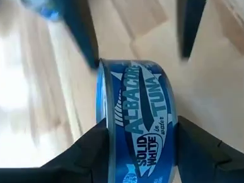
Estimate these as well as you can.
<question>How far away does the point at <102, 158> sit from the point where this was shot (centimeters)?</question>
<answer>Looks like 7.1 cm.</answer>
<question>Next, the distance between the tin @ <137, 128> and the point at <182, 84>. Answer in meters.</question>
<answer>Around 0.090 m, point to point.</answer>
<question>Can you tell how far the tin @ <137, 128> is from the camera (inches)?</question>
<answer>I'd say 3.5 in.</answer>
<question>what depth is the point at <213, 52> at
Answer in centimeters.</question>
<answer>It's about 16.0 cm away.</answer>
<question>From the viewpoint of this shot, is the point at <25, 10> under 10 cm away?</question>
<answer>no</answer>
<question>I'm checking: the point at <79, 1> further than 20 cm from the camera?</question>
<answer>no</answer>
